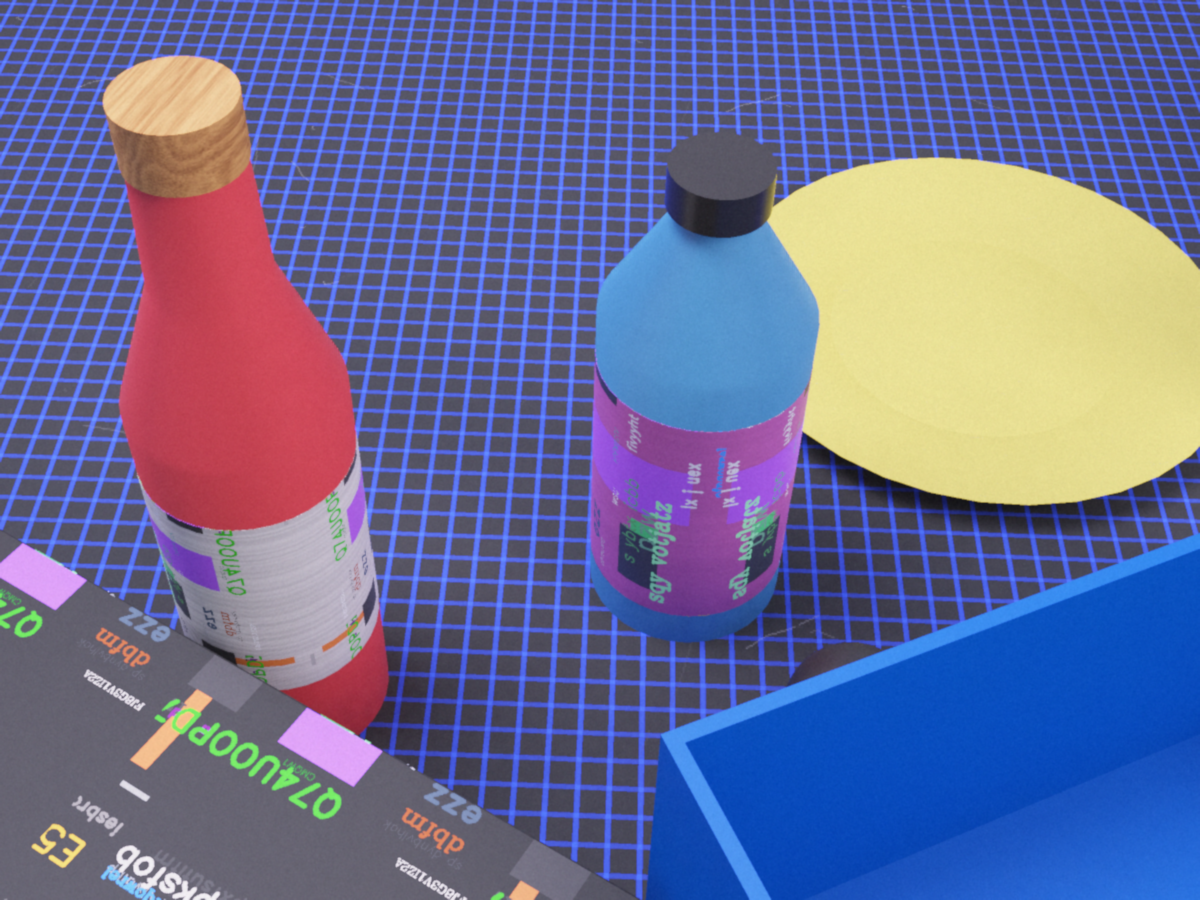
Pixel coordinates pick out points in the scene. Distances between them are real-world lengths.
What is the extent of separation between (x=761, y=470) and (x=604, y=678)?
96 mm

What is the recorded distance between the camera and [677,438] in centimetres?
46.4

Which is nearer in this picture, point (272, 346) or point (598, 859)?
point (272, 346)

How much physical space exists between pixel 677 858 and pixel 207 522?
0.149 metres

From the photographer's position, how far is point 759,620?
0.544 meters

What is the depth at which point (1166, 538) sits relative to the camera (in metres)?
0.572

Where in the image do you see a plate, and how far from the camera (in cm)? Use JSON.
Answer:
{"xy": [994, 331], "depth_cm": 63.8}

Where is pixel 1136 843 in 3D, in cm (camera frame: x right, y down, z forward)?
(16.5, 12.1, 48.7)

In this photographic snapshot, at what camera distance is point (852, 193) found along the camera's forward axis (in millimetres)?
681

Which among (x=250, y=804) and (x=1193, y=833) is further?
(x=1193, y=833)

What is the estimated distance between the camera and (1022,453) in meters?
0.586

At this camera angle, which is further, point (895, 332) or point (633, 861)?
point (895, 332)

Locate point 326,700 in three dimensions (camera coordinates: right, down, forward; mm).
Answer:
(-84, 77, 485)

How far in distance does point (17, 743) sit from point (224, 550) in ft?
0.260

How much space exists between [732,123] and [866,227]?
99 millimetres

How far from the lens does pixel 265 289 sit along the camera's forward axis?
38.7 centimetres

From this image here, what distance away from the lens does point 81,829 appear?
0.415 m

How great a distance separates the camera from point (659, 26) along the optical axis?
0.788 m
